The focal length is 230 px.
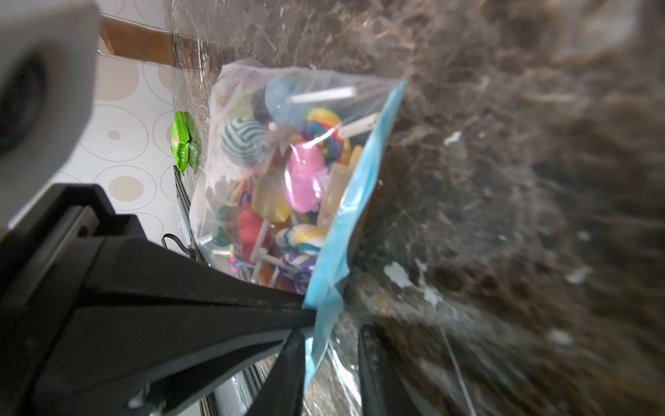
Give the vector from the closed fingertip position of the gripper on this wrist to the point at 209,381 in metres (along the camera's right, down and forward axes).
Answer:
(-0.052, 0.018, 0.003)

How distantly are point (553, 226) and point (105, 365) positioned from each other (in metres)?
0.110

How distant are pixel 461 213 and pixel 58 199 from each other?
0.464 feet

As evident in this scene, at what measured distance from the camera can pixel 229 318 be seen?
8.3 cm

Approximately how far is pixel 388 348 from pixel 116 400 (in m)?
0.084

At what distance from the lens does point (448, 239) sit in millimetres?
65

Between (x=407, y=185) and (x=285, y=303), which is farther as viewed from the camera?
(x=285, y=303)

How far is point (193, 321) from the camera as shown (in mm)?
77

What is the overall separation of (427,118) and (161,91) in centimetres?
57.0

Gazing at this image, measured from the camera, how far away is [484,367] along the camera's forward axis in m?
0.062

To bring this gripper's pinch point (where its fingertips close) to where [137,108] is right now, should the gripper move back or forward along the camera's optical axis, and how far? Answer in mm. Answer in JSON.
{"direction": "forward", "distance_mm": 357}

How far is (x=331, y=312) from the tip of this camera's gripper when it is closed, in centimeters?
1.0

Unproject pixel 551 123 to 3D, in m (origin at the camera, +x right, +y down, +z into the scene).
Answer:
(0.043, -0.015, 0.045)

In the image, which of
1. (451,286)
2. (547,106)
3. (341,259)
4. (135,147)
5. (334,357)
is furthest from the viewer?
(135,147)

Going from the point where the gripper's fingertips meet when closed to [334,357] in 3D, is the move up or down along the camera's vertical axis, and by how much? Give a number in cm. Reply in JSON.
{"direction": "down", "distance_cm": 2.2}

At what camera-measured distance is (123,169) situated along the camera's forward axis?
0.486m

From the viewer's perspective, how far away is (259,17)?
0.129 m

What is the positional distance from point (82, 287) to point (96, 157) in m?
0.551

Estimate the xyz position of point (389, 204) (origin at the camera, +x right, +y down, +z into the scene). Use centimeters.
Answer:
(2.0, -0.1, 7.8)

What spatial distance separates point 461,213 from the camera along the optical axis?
6.1 centimetres

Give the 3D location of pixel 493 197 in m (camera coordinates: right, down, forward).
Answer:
(0.038, -0.002, 0.055)

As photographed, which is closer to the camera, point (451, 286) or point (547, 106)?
point (547, 106)

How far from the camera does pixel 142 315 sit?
7.1 centimetres

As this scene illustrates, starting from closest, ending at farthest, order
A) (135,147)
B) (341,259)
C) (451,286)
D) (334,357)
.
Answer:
(451,286)
(341,259)
(334,357)
(135,147)

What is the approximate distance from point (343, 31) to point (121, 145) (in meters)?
0.573

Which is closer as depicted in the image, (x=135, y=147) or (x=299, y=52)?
(x=299, y=52)

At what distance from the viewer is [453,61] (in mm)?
57
